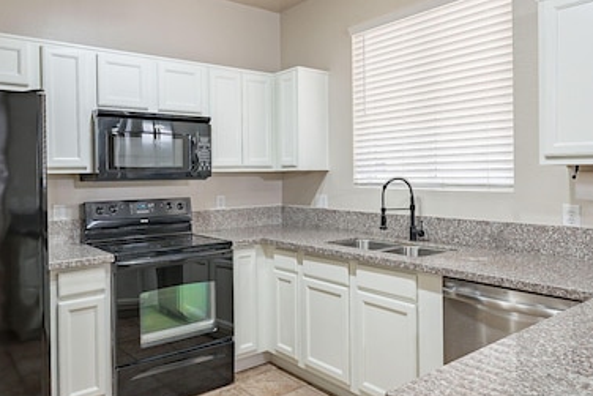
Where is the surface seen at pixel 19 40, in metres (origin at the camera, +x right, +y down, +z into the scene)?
(-1.50, -0.86, 2.54)

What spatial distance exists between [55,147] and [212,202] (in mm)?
1278

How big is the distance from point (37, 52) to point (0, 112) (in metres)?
0.66

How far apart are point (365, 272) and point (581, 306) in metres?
1.16

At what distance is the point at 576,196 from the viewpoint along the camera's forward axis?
7.55 ft

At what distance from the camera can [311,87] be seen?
11.8ft

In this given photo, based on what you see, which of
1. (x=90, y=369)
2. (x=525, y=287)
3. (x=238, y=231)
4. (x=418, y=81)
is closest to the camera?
(x=525, y=287)

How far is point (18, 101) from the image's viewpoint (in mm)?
2147

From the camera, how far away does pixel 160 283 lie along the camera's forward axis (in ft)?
9.04

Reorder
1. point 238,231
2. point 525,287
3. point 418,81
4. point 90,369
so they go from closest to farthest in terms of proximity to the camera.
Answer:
1. point 525,287
2. point 90,369
3. point 418,81
4. point 238,231

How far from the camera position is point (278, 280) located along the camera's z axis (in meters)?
3.24

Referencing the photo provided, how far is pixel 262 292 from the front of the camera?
3.26 metres

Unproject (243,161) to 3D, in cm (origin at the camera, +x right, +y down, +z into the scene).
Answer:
(-40, -28, 357)

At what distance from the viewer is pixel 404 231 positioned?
3128 millimetres

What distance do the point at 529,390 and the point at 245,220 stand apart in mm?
3060

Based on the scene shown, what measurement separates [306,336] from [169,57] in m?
2.16

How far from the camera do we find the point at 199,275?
9.57ft

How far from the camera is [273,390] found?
3041 millimetres

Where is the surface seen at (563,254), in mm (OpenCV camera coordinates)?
(1293, 270, 2369)

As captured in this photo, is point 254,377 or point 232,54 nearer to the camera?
point 254,377

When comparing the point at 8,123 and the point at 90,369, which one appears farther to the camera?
the point at 90,369

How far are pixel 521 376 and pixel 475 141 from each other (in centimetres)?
195

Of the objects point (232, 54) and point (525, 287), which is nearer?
point (525, 287)
